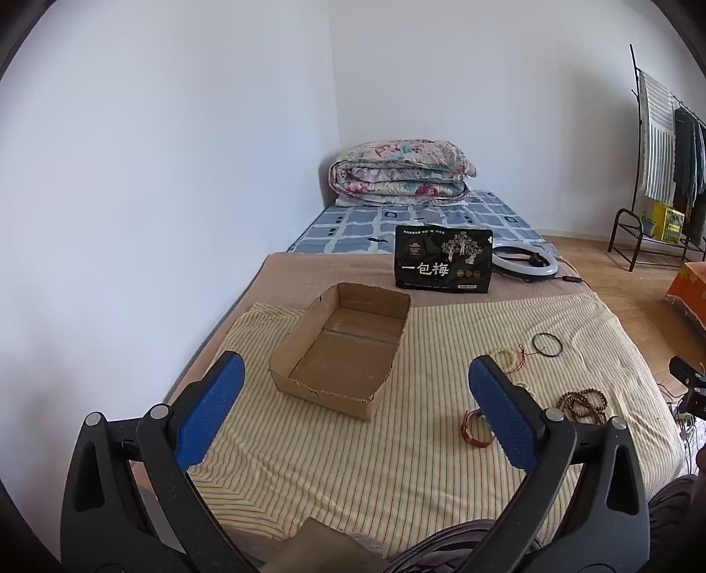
* **closer: the point at [480, 270] or the point at [145, 396]:** The point at [145, 396].
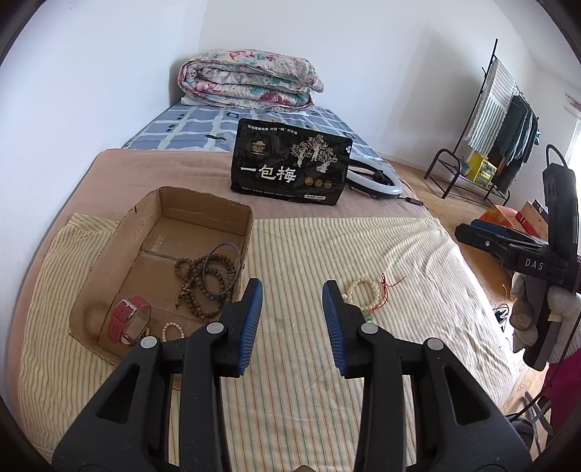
* **closer: the point at [474, 228] or the point at [195, 59]:** The point at [474, 228].
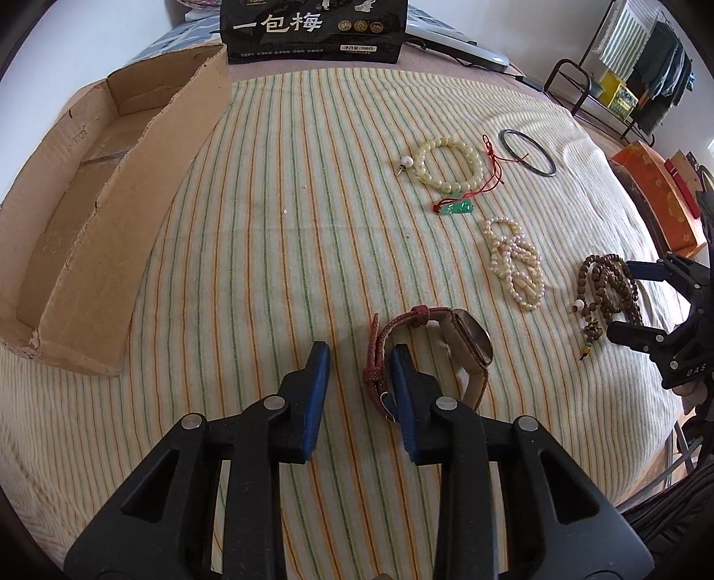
* **closer: the point at [402, 48] or the point at [306, 236]:** The point at [306, 236].
